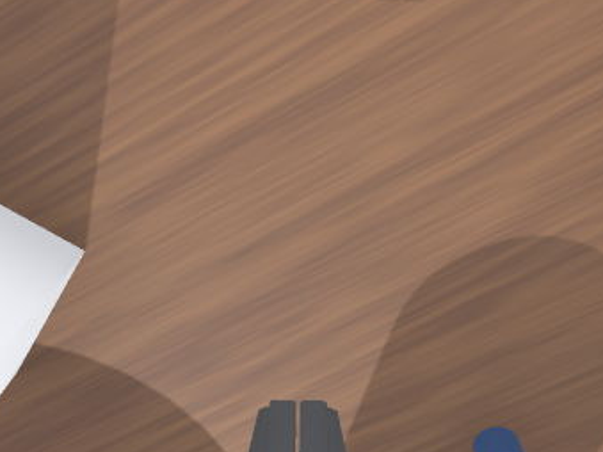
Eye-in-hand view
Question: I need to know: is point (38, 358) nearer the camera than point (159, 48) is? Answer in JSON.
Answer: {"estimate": false}

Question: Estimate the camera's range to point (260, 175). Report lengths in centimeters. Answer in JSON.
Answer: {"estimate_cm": 18.1}

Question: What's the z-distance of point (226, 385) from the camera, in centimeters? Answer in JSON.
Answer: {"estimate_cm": 20.9}

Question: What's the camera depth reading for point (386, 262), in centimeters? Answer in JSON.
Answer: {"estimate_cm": 19.0}

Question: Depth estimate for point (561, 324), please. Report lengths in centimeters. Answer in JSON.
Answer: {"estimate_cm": 19.7}

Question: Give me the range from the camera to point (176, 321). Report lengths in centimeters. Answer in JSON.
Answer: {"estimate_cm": 20.0}

